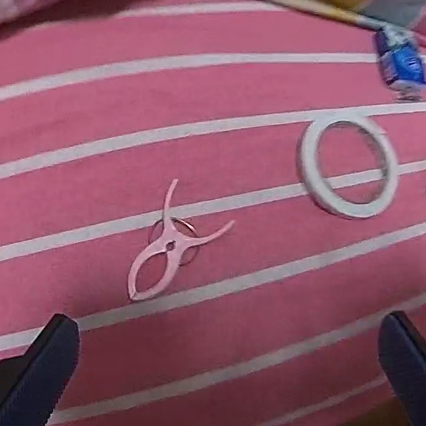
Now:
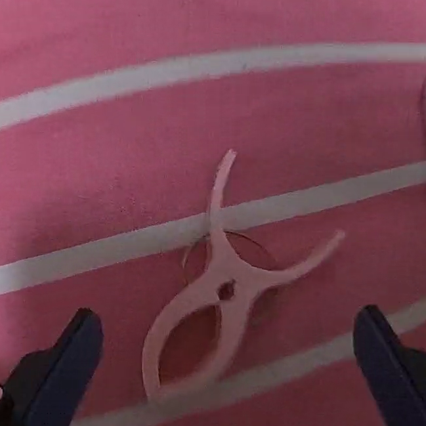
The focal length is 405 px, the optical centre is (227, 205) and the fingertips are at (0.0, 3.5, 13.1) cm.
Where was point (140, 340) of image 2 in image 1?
[126, 270]
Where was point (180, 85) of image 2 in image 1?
[149, 144]
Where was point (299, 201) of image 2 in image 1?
[213, 205]
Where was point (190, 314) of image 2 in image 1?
[150, 257]
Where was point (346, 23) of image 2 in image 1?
[251, 103]
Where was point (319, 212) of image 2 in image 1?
[225, 211]
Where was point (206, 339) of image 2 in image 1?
[159, 270]
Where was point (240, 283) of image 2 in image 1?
[177, 243]
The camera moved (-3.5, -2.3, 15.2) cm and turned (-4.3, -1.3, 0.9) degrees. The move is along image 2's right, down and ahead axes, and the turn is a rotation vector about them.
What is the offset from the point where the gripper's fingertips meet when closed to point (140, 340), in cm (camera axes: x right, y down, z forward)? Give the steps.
Same point in image 1: (126, 270)
Lens distortion: noticeable, but triangulation still works here
Without the rotation = (126, 270) rotated by (4.3, 1.3, -0.9) degrees = (137, 240)
Shift in y = 240 - 340 = -100 px
Pixels from centre = 240 - 205 = 35 px
Depth = (focal length * move down - pixels from centre * move ahead) / shift = (405 * (-2.3) - 35 * 15.2) / (-100) = (-931.5 - 532) / (-100) = -1463.5 / (-100) = 14.6 cm
Right of the camera: about -3.4 cm
Down from the camera: about 5.2 cm
Offset = (right, down, depth) - fingertips = (-3.4, 5.2, 14.6) - (0.0, 3.5, 13.1) = (-3.4, 1.7, 1.5) cm
Would closing now pinch that exact spot? no
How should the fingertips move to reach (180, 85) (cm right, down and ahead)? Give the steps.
Same point in image 1: (149, 144)
Lens distortion: small
Without the rotation = (149, 144) rotated by (4.3, 1.3, -0.9) degrees = (156, 114)
Shift in y = 114 - 85 = 29 px
Pixels from centre = 114 - 205 = -91 px
Depth = (focal length * move down - pixels from centre * move ahead) / shift = (405 * (-2.3) - (-91) * 15.2) / 29 = (-931.5 - (-1383.2)) / 29 = 451.7 / 29 = 15.6 cm
Right of the camera: about -1.9 cm
Down from the camera: about -4.8 cm
Offset = (right, down, depth) - fingertips = (-1.9, -4.8, 15.6) - (0.0, 3.5, 13.1) = (-1.9, -8.3, 2.5) cm
Would closing now pinch that exact spot? no
